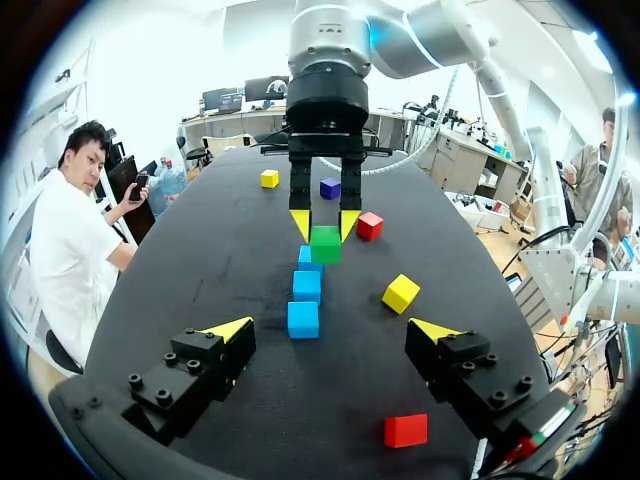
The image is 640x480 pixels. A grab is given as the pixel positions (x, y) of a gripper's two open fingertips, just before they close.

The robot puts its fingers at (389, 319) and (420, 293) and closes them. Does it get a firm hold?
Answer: Yes

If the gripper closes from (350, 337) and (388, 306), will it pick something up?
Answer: No

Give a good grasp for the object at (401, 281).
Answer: [[376, 284], [419, 314]]

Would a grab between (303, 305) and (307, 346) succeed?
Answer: Yes

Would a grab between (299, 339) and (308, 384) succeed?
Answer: No

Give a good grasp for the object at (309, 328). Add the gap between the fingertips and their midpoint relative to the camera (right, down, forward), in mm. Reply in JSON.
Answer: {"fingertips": [[280, 325], [328, 324]], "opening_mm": 52, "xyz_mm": [-28, 87, 216]}

